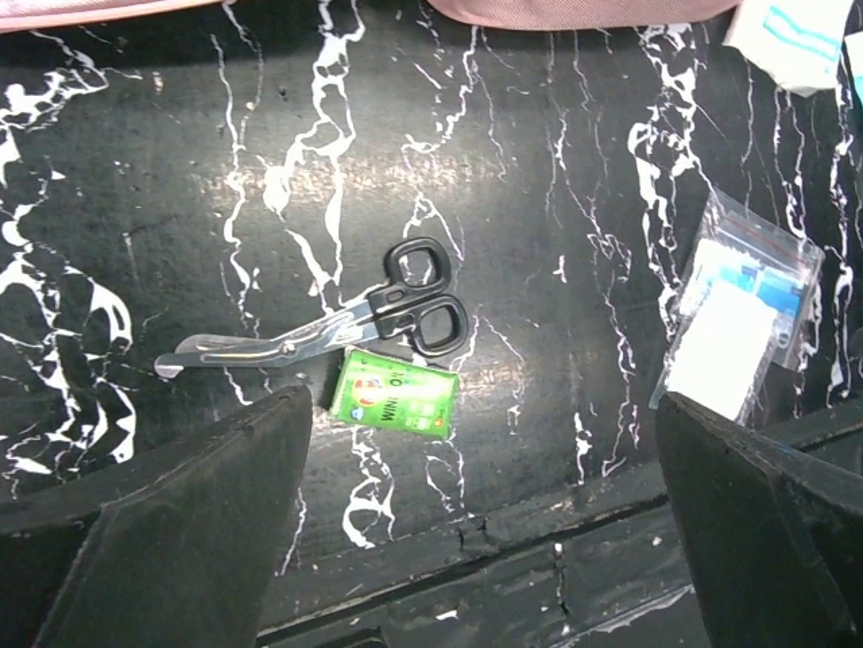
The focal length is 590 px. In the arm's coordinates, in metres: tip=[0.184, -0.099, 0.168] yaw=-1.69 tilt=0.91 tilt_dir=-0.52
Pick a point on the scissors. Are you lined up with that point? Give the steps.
Scissors: pixel (383, 316)
Spot straight below the gripper: (349, 348)
Offset right in the image ≈ 0.019 m
Offset up in the image ≈ 0.014 m
Image right, in the arm's axes = (cos(yaw), sin(yaw)) = (cos(-1.69), sin(-1.69)) = (-0.119, -0.993)
Image up, in the arm's axes = (-sin(yaw), cos(yaw)) = (0.993, -0.119)
Move = offset right × image right + offset up × image up = 0.019 × (-0.119, -0.993) + 0.014 × (0.993, -0.119) = (0.012, -0.021) m
Goal = tip + move = (0.184, -0.099) + (0.012, -0.021) = (0.196, -0.120) m
Length of the move = √(0.012² + (-0.021)²) = 0.024 m
Lined up (within 0.02 m)? 0.024 ≥ 0.02, so no
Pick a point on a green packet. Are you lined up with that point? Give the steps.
Green packet: pixel (394, 394)
Spot straight below the gripper: (349, 348)
Offset right in the image ≈ 0.019 m
Offset up in the image ≈ -0.023 m
Image right, in the arm's axes = (cos(yaw), sin(yaw)) = (cos(-1.69), sin(-1.69)) = (-0.119, -0.993)
Image up, in the arm's axes = (-sin(yaw), cos(yaw)) = (0.993, -0.119)
Move = offset right × image right + offset up × image up = 0.019 × (-0.119, -0.993) + (-0.023) × (0.993, -0.119) = (-0.025, -0.016) m
Goal = tip + move = (0.184, -0.099) + (-0.025, -0.016) = (0.159, -0.115) m
Length of the move = √((-0.025)² + (-0.016)²) = 0.030 m
Lined up (within 0.02 m)? 0.030 ≥ 0.02, so no
